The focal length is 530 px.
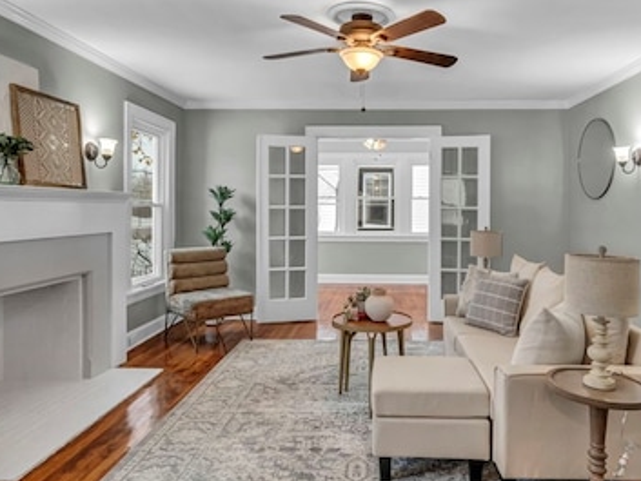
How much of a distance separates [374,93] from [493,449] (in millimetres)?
4114

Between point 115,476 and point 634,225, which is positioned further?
point 634,225

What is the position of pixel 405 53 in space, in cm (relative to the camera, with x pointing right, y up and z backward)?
(51, 110, -303)

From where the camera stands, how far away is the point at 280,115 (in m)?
6.27

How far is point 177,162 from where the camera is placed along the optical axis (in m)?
6.25

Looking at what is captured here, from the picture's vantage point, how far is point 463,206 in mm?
6137

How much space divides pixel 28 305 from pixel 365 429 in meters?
2.69

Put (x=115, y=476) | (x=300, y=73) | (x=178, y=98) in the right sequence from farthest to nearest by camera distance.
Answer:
(x=178, y=98), (x=300, y=73), (x=115, y=476)

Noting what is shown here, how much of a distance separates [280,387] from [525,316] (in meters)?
1.81

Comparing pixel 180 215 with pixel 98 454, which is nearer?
pixel 98 454

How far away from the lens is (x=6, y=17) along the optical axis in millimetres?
3475

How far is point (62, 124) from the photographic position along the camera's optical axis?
4.01 meters

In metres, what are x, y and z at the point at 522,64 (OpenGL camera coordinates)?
(1.75, 1.52, -4.36)

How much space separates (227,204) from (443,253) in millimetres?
2598

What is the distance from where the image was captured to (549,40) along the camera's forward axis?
3.71 meters

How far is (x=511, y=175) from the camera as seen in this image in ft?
19.9

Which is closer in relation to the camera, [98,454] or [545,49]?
[98,454]

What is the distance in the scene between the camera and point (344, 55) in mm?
3023

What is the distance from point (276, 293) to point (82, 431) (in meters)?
3.09

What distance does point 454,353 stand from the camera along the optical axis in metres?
3.79

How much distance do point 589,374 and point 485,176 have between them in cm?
417

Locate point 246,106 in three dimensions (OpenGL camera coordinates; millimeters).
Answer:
(-841, 1581, -6288)

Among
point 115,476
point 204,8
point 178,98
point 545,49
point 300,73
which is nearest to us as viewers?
point 115,476
